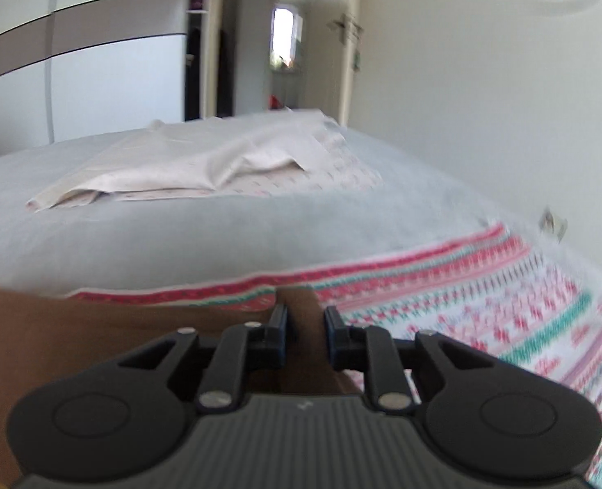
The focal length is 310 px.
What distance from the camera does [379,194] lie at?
40.7cm

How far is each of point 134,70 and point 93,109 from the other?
32.7 cm

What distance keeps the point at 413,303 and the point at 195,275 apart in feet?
0.556

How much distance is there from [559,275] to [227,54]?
3.657m

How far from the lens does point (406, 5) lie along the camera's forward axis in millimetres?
1076

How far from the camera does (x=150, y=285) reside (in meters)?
0.218

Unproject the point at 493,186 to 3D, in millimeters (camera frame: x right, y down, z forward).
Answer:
(728, -218, 978)

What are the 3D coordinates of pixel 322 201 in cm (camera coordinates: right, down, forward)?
(2.6, -5.3, 37.6)

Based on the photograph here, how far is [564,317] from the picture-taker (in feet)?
0.599

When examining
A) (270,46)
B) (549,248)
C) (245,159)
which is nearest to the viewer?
(549,248)

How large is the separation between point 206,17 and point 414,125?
4.257 feet

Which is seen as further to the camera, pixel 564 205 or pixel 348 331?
pixel 564 205

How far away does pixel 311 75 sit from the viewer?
78.66 inches

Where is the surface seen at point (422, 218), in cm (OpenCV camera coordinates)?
(14.6, -3.2, 34.9)

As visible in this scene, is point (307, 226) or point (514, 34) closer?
point (307, 226)

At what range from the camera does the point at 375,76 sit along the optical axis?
1.434 metres

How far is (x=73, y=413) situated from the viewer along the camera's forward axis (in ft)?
0.141

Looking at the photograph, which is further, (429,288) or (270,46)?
(270,46)

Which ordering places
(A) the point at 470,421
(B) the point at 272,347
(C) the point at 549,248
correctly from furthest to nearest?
1. (C) the point at 549,248
2. (B) the point at 272,347
3. (A) the point at 470,421

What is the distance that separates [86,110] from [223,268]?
69.43 inches

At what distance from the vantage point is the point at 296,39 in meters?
3.333

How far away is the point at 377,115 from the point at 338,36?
58.0 centimetres

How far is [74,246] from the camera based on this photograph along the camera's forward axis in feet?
0.828
